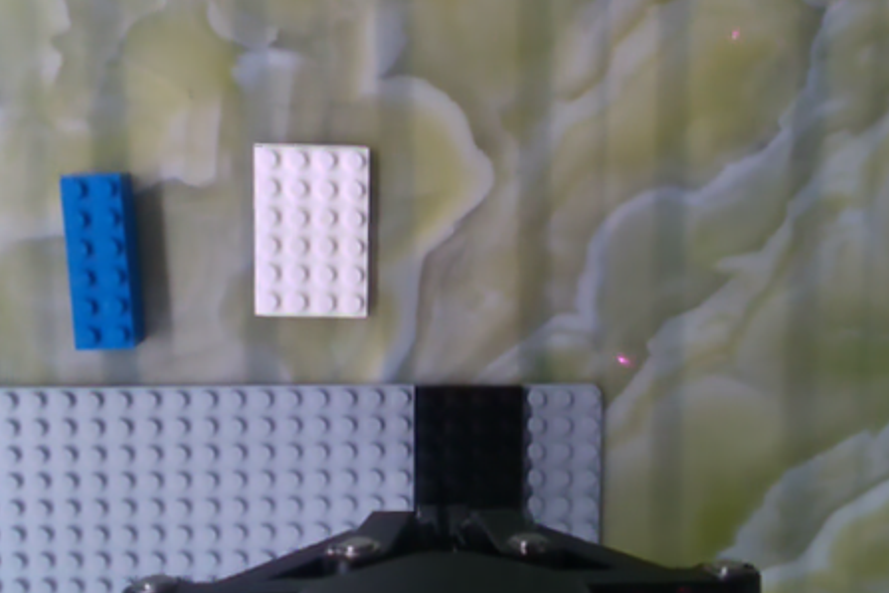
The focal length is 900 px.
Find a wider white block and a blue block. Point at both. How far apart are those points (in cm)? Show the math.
Wider white block: pixel (309, 178), depth ~ 25.3 cm
Blue block: pixel (98, 199), depth ~ 24.4 cm
Difference in the image plane ~ 5.6 cm
Depth difference = 25.3 - 24.4 = 0.9 cm
Total distance = sqrt(difference in the image plane**2 + depth difference**2) = sqrt(5.6**2 + 0.9**2) = 5.7 cm
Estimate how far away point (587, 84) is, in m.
0.256
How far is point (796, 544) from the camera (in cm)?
27.6
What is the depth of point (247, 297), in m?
0.259
